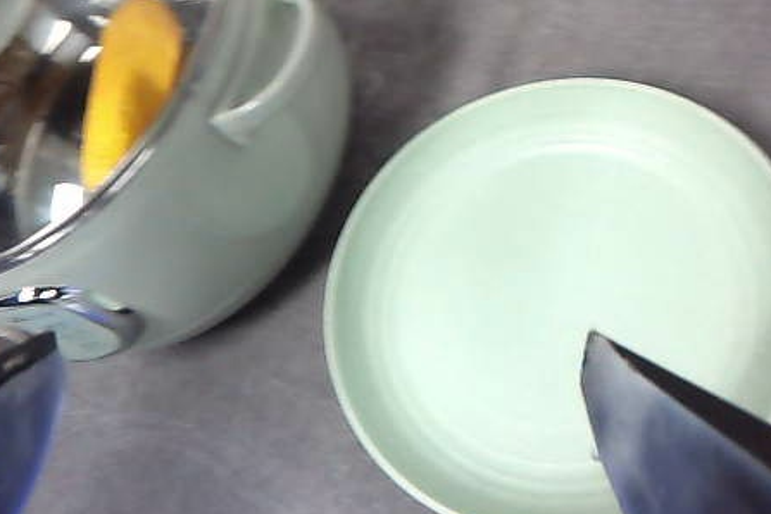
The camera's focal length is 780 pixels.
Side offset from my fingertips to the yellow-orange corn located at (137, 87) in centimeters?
left 10.1 cm
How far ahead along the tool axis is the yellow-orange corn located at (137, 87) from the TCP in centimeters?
30.1 cm
